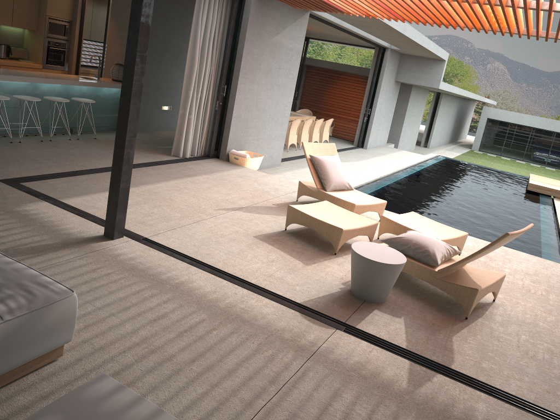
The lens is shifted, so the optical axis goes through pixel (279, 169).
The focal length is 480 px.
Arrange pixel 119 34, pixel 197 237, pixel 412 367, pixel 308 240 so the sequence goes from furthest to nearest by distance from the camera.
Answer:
pixel 119 34 → pixel 308 240 → pixel 197 237 → pixel 412 367

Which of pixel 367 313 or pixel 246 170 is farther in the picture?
pixel 246 170

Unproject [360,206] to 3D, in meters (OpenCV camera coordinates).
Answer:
(1.02, 0.47, 6.09)

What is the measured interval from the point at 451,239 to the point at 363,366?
8.97 feet

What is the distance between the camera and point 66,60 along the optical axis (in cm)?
1002

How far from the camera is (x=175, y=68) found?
9943 millimetres

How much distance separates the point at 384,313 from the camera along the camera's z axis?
12.8 ft

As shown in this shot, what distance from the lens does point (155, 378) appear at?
8.52ft

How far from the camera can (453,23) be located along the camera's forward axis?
22.5ft

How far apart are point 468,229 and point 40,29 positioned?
8857mm

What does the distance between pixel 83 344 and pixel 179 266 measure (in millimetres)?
1270

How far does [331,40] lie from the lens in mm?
16503

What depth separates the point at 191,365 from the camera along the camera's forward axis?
2.76 meters

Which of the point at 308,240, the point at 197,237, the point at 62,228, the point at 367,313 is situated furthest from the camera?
the point at 308,240

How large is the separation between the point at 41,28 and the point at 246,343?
28.5ft

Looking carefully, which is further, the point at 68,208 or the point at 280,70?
the point at 280,70

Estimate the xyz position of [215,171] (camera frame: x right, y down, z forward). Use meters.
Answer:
(-1.01, 0.04, 7.52)

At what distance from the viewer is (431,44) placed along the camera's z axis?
1333cm

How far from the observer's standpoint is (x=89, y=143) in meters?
7.74

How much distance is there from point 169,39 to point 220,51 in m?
1.94

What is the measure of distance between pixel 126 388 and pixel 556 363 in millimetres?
3180

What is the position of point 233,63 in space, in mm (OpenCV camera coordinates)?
(-785, -1804, 8205)

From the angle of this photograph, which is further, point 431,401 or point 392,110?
point 392,110
